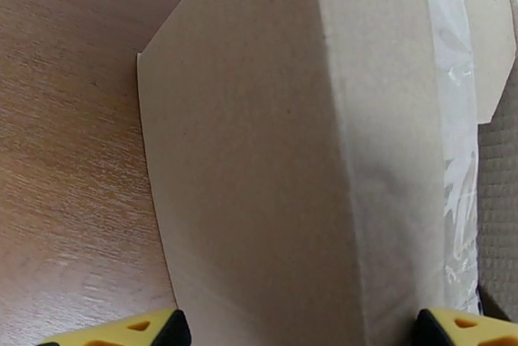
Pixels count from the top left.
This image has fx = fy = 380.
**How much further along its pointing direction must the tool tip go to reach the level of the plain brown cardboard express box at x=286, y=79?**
Approx. 0.029 meters.

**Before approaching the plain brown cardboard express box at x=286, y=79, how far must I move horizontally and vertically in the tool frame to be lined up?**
Left 0.007 meters and up 0.055 meters.

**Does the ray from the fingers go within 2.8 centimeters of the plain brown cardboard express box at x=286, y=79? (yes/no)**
No.

